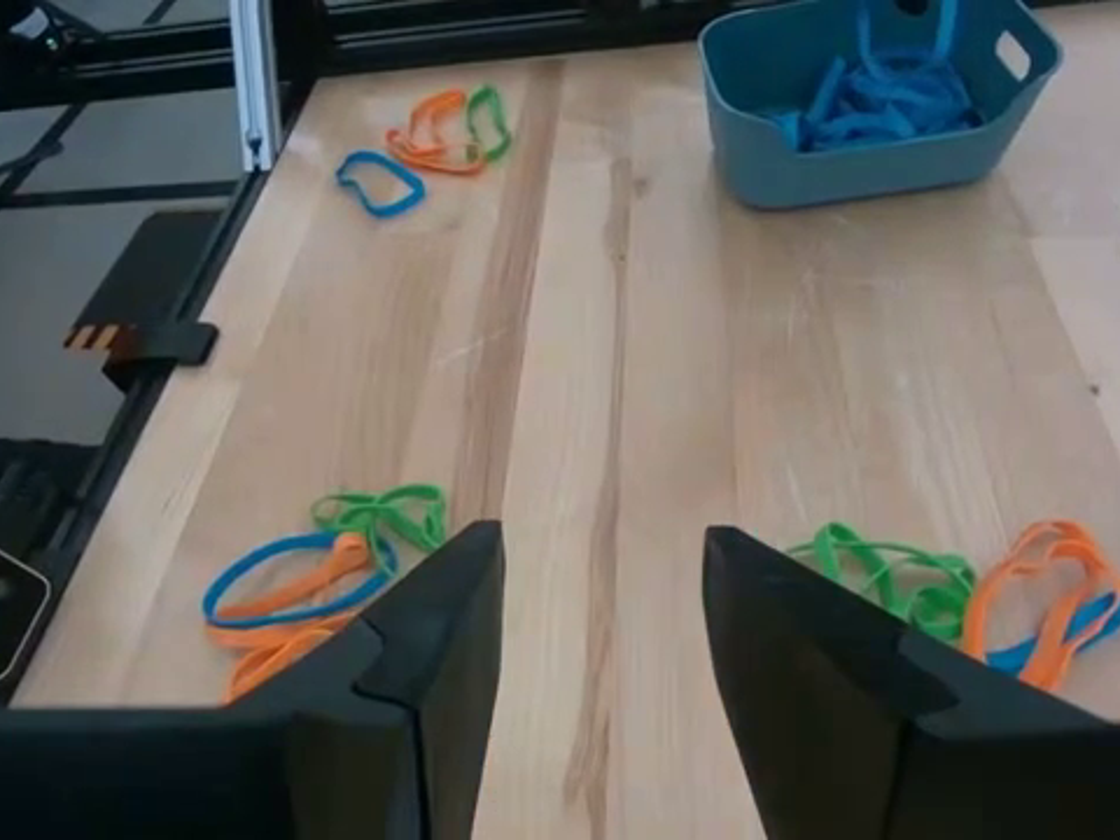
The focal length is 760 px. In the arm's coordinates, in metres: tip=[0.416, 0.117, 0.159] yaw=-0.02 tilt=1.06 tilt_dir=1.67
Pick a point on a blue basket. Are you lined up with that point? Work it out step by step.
Blue basket: at (771, 47)
Spot straight below the gripper: (675, 810)
Gap right in the picture ~ 0.094 m
Gap up in the picture ~ 0.360 m
Picture right, in the arm's axes = (cos(yaw), sin(yaw)) = (cos(-0.02), sin(-0.02)) = (1.000, -0.020)
Picture up, in the arm's axes = (-sin(yaw), cos(yaw)) = (0.020, 1.000)
Move = gap right * picture right + gap up * picture up = 0.094 * (1.000, -0.020) + 0.360 * (0.020, 1.000) = (0.101, 0.358) m
Goal = tip + move = (0.416, 0.117) + (0.101, 0.358) = (0.517, 0.475) m
Distance to move = sqrt(0.101**2 + 0.358**2) = 0.372 m
Lined up (within 0.02 m)? 0.372 >= 0.02, so no
